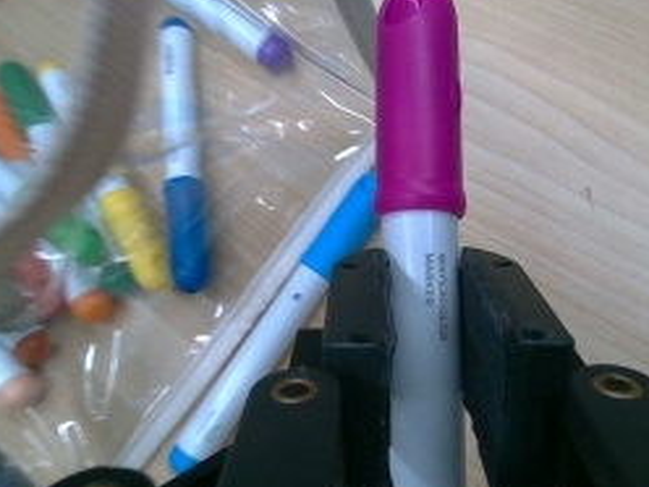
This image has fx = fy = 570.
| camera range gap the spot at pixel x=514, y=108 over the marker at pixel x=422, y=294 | 131 millimeters |
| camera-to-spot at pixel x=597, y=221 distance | 210 millimeters |
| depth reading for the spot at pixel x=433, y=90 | 112 millimeters |
